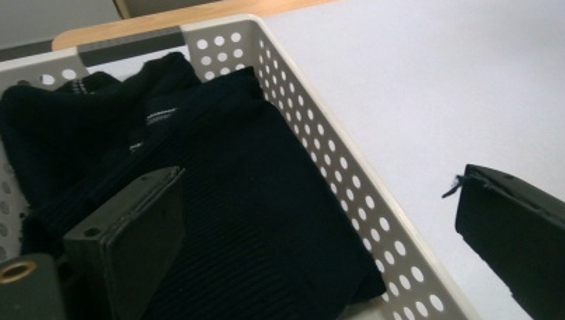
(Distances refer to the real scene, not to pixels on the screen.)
### Determine the distance from the spot at pixel (429,237) to the spot at pixel (181,27).
I get 0.262 m.

### Determine the distance from the spot at pixel (154,112) to the spot at pixel (45,27).
I get 1.320 m.

### Determine the distance from the spot at pixel (230,302) to the spot at pixel (198,32).
I get 0.205 m.

